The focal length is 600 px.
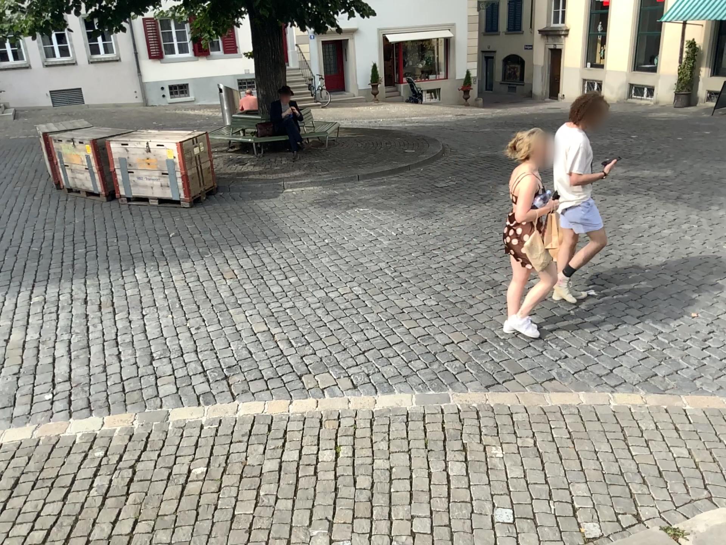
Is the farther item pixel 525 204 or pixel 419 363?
pixel 419 363

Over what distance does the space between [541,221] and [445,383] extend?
1.39 metres

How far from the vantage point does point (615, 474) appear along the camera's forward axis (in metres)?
3.44

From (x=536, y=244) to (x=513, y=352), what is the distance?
92 centimetres

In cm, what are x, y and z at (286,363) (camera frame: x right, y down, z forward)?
(-56, 72, 480)

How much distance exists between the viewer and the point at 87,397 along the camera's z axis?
14.7 feet

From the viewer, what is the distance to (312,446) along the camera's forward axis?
3.84 meters

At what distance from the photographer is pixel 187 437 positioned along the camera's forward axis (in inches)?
158

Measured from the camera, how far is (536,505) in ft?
10.6

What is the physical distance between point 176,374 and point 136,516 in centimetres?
152

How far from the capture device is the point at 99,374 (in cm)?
472

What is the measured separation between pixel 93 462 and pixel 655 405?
3.69m

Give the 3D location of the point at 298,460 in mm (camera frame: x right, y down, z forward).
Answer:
(-363, 1149, 3705)

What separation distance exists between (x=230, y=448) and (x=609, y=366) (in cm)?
288

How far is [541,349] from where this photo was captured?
4895mm

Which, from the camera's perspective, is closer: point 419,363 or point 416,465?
point 416,465

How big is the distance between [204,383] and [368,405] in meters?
1.30

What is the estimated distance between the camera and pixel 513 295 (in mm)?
4910

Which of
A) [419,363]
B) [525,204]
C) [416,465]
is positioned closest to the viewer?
[416,465]

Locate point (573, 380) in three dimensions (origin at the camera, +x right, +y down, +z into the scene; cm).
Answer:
(160, 80, 447)

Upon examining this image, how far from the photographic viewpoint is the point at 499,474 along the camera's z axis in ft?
11.4

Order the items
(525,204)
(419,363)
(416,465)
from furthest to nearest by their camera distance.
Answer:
(419,363) → (525,204) → (416,465)
